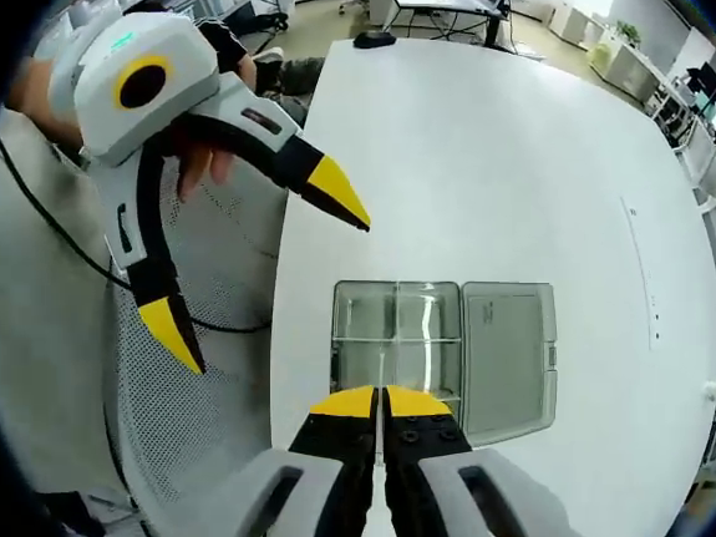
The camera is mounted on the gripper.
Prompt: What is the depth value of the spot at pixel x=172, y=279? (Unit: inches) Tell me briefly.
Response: The spot at pixel x=172, y=279 sits 4.4 in from the camera.

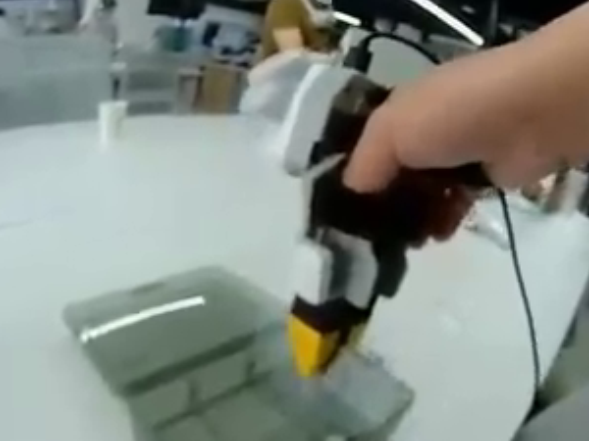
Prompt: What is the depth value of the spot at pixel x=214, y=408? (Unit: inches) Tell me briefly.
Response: The spot at pixel x=214, y=408 sits 10.8 in from the camera.

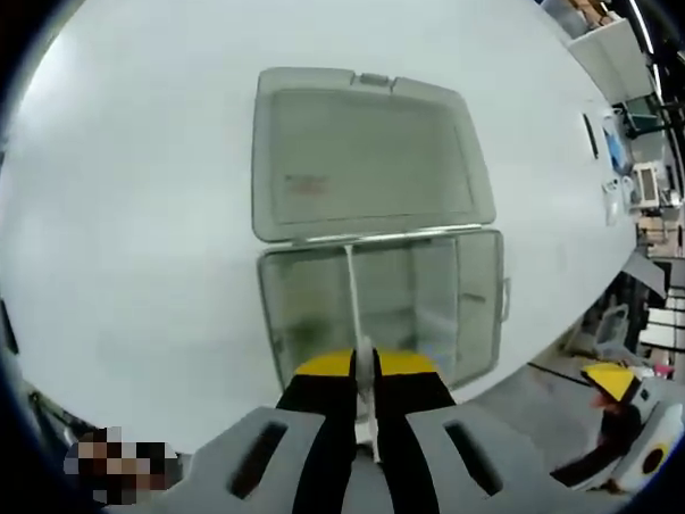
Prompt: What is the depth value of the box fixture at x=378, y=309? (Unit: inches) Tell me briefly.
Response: The box fixture at x=378, y=309 sits 7.0 in from the camera.

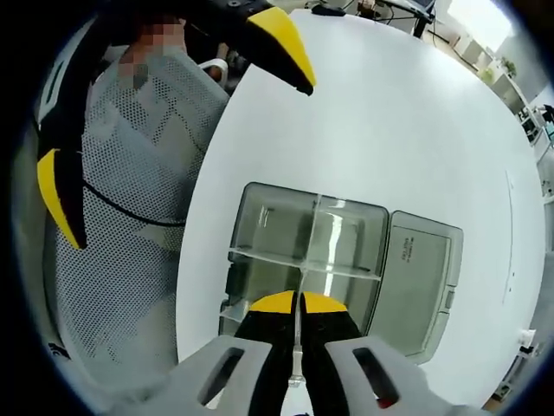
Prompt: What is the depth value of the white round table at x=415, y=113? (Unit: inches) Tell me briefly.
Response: The white round table at x=415, y=113 sits 7.9 in from the camera.

